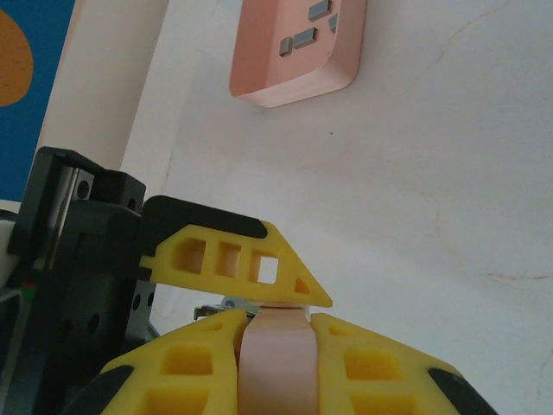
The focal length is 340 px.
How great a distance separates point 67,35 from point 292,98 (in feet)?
1.701

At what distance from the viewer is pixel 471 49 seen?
220mm

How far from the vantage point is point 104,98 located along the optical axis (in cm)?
66.0

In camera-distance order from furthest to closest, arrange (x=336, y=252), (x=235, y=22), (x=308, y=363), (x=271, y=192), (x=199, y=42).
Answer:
(x=199, y=42) > (x=235, y=22) > (x=271, y=192) > (x=336, y=252) > (x=308, y=363)

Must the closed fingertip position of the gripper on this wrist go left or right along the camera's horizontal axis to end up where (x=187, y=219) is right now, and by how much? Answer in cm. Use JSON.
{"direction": "left", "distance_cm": 2.8}

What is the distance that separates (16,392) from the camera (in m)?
0.088

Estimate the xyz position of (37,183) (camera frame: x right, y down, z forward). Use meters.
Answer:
(-0.070, -0.007, 0.100)

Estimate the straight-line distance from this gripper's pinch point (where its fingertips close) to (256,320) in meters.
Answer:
0.016

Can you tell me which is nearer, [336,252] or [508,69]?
[508,69]

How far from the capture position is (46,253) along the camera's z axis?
3.91 inches

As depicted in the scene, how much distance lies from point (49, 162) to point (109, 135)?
2.141ft

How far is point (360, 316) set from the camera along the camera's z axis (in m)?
0.242

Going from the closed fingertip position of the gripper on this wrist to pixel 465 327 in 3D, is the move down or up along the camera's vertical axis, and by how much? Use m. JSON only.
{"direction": "down", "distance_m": 0.036}

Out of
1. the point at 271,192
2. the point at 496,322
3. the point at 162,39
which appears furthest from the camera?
the point at 162,39

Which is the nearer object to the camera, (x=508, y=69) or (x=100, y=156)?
(x=508, y=69)

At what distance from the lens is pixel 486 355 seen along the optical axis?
18.5 centimetres

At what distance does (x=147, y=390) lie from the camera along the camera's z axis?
0.057m

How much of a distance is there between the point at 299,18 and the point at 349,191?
0.199 meters

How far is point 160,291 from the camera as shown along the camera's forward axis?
45.0 cm

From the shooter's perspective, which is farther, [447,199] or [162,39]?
[162,39]

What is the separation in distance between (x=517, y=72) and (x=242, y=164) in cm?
25.2

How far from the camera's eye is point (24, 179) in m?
0.610

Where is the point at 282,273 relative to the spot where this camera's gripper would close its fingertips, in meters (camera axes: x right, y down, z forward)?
(0.001, -0.012, 0.016)

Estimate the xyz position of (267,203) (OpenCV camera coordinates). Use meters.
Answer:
(-0.007, -0.004, 0.333)

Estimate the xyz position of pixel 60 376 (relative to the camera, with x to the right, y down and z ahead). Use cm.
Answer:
(-6.1, 4.8, 9.5)

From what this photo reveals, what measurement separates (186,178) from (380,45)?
29.1cm

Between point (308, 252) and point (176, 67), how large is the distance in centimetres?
41.7
